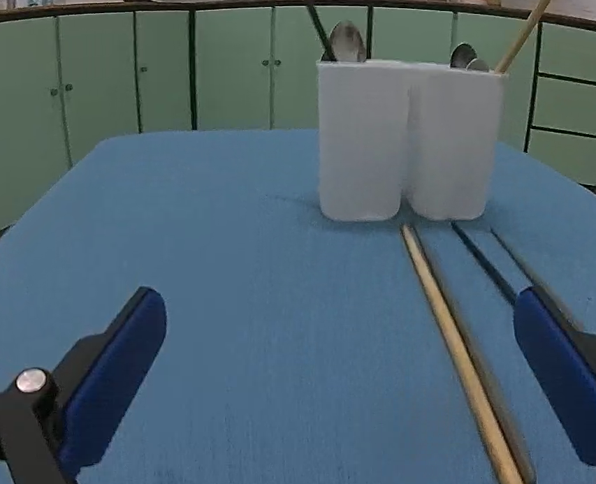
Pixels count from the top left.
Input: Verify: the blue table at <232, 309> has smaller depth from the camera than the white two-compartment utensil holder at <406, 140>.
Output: yes
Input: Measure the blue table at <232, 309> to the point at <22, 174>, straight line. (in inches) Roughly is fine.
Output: In the real scene, the blue table at <232, 309> and the point at <22, 174> are separated by 56 in, point to point.
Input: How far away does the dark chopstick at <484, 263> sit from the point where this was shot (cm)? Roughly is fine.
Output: The estimated depth of the dark chopstick at <484, 263> from the camera is 27 cm.
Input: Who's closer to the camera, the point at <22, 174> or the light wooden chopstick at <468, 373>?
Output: Out of the point at <22, 174> and the light wooden chopstick at <468, 373>, closest to the camera is the light wooden chopstick at <468, 373>.
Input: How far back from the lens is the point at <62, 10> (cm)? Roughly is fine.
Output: The point at <62, 10> is at a depth of 122 cm.
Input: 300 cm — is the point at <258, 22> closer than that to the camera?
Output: yes
